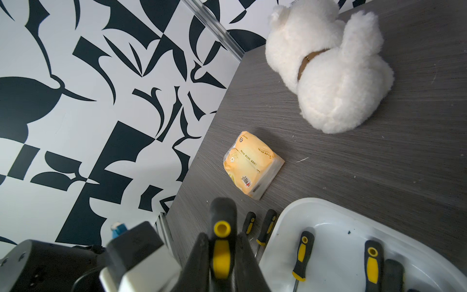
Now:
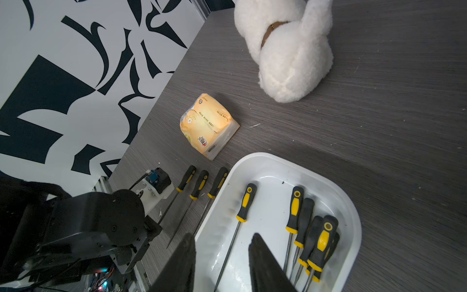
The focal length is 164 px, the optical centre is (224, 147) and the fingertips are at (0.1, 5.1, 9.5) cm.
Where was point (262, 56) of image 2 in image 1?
[299, 89]
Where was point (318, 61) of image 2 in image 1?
[372, 84]
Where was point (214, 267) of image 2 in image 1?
out of view
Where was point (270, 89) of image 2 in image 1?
[314, 122]
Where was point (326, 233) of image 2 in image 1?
out of view
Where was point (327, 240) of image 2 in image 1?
out of view
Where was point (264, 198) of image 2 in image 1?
[325, 251]
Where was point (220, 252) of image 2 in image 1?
out of view
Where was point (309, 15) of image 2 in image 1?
[349, 41]
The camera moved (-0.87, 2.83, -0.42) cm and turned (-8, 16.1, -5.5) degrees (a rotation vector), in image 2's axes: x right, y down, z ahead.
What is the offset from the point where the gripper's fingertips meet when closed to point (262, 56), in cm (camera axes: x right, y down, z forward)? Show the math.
Same point in image 1: (299, 89)
Lens distortion: small, but non-square pixels can throw off triangulation
Depth by eye ~ 26.9 cm
Right of the camera ~ 6.1 cm
Down from the camera ~ -14.0 cm
Offset = (right, down, depth) - fingertips = (6.1, -14.0, 26.9) - (0.1, 5.1, 9.5) = (6.0, -19.1, 17.4) cm
Between the fingers? no
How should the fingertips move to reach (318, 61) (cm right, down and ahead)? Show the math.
Same point in image 1: (372, 84)
Lens distortion: small, but non-square pixels can throw off triangulation
Depth by eye ~ 23.5 cm
Right of the camera ~ 13.5 cm
Down from the camera ~ -11.6 cm
Offset = (right, down, depth) - fingertips = (13.5, -11.6, 23.5) - (0.1, 5.1, 9.5) = (13.4, -16.7, 14.0) cm
Between the fingers? no
